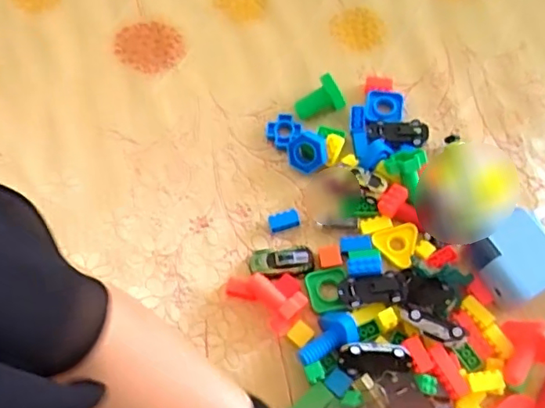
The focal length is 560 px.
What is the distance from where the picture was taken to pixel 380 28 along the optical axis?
2.318ft

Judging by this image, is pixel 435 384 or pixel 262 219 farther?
pixel 262 219

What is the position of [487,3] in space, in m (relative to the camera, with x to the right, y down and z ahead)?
(0.278, -0.260, 0.718)

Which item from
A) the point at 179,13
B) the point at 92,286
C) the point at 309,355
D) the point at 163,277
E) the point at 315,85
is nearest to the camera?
the point at 92,286

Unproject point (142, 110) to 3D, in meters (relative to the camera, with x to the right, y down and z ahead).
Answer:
(-0.155, -0.112, 0.664)

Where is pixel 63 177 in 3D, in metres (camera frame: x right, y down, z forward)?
(-0.234, -0.030, 0.621)

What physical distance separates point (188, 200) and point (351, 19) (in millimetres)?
318

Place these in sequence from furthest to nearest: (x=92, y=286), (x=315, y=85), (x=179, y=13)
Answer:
1. (x=179, y=13)
2. (x=315, y=85)
3. (x=92, y=286)

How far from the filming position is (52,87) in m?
0.684

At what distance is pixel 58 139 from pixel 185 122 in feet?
0.480

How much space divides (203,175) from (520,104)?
376 millimetres

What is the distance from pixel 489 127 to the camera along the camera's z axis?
2.048ft

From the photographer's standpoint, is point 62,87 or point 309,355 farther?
point 62,87

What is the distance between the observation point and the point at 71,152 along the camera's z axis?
0.636 metres

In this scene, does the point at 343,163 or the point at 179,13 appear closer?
the point at 343,163

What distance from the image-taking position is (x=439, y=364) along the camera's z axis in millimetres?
509

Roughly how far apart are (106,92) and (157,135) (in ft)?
0.306

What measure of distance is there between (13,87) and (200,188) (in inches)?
10.72

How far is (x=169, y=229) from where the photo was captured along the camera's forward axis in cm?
59.7

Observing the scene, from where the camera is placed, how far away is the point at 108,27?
72.8 centimetres

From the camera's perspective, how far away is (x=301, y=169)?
62.2 centimetres

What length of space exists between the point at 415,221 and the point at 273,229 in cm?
14.9

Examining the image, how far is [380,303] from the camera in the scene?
0.531 m
